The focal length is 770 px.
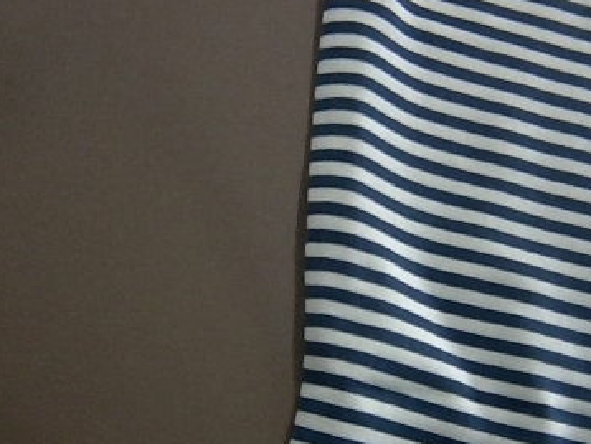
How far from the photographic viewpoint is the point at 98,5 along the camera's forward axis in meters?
0.192

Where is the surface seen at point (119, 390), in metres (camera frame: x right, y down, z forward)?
(-0.040, 0.038, 0.172)

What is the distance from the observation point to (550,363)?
193mm

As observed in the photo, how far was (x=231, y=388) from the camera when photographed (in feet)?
0.575

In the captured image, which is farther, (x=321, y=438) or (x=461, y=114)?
(x=461, y=114)

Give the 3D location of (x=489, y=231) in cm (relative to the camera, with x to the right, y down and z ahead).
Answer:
(5.1, 0.3, 20.2)

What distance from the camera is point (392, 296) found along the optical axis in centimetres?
19.1

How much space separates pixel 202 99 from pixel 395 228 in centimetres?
5.8

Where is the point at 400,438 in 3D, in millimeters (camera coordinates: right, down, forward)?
(25, 52, 183)

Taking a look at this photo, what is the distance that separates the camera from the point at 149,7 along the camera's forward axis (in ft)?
0.636

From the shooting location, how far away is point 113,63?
18.9 centimetres

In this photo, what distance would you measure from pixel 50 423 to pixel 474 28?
0.152m

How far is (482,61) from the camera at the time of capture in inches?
8.49

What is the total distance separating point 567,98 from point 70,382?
5.90 inches

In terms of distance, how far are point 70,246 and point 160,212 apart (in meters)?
0.022

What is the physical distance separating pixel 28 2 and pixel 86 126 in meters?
0.034

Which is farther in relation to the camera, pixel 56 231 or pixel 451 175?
pixel 451 175

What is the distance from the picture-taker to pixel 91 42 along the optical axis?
0.622 ft

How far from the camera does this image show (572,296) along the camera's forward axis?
199 millimetres

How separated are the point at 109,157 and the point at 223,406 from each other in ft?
0.213

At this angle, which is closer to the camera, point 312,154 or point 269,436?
point 269,436
